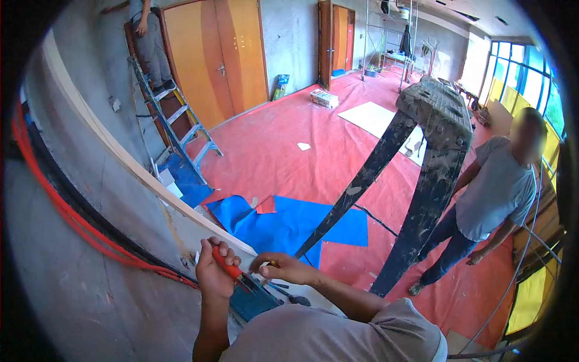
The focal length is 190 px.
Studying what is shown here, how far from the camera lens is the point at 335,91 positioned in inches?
146.11

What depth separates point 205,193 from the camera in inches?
78.27

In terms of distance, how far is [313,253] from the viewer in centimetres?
152.0

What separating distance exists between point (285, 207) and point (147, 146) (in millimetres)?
1957

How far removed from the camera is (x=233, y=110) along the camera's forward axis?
3108 millimetres

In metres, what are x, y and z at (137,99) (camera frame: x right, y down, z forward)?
(-1.755, -0.980, 1.452)

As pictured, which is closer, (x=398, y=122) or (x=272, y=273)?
(x=398, y=122)

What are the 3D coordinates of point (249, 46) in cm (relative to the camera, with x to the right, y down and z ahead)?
(-64.5, -224.1, 238.4)

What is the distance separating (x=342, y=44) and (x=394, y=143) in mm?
5894

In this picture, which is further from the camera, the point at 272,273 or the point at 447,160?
the point at 272,273

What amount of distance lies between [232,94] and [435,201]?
3267mm

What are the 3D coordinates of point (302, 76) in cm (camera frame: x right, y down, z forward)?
(30.3, -235.2, 362.3)

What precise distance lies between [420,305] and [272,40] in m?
4.35

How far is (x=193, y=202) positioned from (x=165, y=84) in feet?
4.63

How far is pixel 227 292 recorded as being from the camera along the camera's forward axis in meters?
0.32

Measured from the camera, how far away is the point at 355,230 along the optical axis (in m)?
1.64

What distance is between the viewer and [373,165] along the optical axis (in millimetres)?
355

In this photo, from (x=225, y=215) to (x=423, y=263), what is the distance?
6.680 ft

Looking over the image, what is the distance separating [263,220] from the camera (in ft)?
5.75

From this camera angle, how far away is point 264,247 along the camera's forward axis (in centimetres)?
148.2
